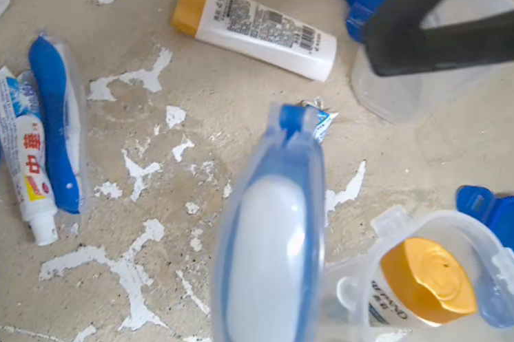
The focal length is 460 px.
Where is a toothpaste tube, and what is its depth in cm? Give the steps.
Pixel: (17, 108)
Endpoints: (10, 72), (40, 244)
Size in pixels = √((40 − 10)² + (244 − 72)²) = 175 px
True size ≈ 9.7 cm
Depth = focal length × true size / size in pixels = 460 × 9.7 / 175 = 25.5 cm
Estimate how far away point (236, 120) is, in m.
0.324
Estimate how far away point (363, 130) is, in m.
0.357
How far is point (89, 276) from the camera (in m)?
0.263
